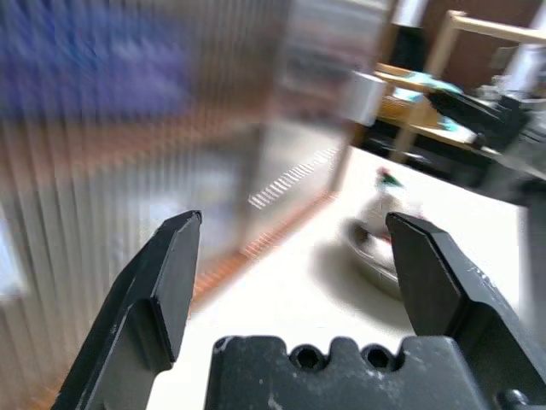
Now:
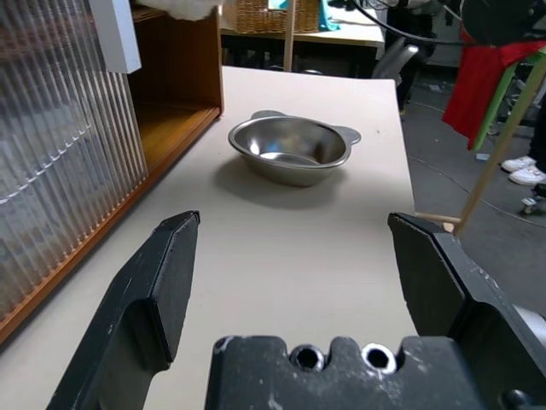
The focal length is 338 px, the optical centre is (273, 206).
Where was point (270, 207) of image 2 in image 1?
[367, 313]
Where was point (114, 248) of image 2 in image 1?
[215, 306]
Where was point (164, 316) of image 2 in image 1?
on the gripper
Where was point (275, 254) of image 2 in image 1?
hidden
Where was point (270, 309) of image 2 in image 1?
out of view
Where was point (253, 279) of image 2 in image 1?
hidden
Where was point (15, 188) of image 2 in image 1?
hidden
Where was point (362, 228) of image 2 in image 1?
hidden
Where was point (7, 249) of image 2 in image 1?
hidden
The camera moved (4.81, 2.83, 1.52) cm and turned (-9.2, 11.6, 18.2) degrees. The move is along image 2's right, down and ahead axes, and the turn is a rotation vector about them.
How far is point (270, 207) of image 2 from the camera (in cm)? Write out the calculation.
Match in image 1: (367, 313)
Lens distortion: small
With the camera's turn undone = (367, 313) rotated by (9.2, -11.6, -18.2) degrees = (314, 232)
Disparity in x = 314 - 270 = 44 px
Pixels from centre = 314 - 273 = 41 px
Depth = (focal length * move right - pixels from centre * move ahead) / disparity = (338 * 4.81 - 41 * 1.52) / 44 = (1625.78 - 62.32) / 44 = 1563.46 / 44 = 35.5 cm
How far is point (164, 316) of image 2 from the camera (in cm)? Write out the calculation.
Match in image 1: it moves with the camera, so can't triangulate
Depth by eye: about 7.3 cm
